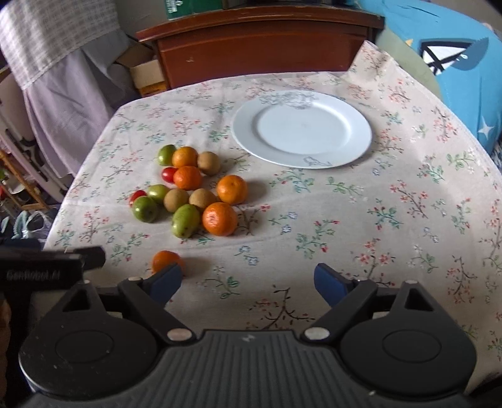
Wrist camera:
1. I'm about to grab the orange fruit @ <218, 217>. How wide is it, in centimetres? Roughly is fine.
3
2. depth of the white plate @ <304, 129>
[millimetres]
316
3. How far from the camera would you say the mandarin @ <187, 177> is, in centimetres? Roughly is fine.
25
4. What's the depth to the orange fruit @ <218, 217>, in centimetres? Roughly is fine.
22
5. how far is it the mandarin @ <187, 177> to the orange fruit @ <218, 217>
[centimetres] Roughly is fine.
7
